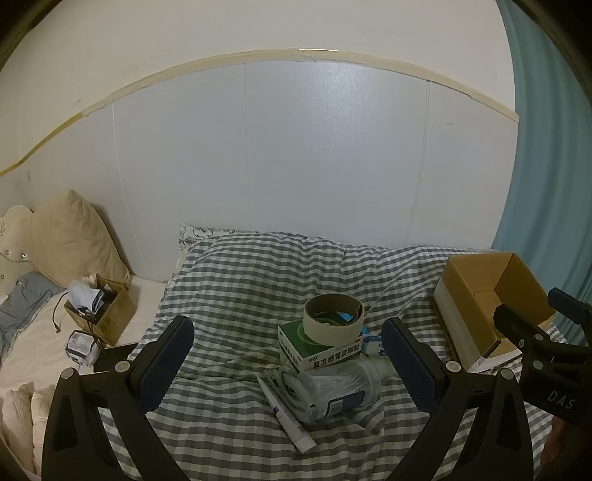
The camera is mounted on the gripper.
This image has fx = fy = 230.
The spot at pixel (367,348) nearer to the lens than the spot at pixel (182,246)? Yes or no?
Yes

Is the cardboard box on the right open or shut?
The cardboard box on the right is open.

Tell me: the point at (333,318) or the point at (326,355), which is nearer the camera?
The point at (326,355)

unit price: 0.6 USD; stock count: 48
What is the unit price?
0.6 USD

Based on this photo, what's the distance between the point at (326,355) and the point at (333,318)?
About 6.1 cm

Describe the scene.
A bed with a black and white checked cover holds a green and white box with a roll on it, a clear plastic item, a white tube and a cardboard box. To the left are a beige pillow and a small box of odds and ends, and a blue curtain hangs on the right. Black gripper fingers reach in from the bottom and right of the view.

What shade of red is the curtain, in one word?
Blue

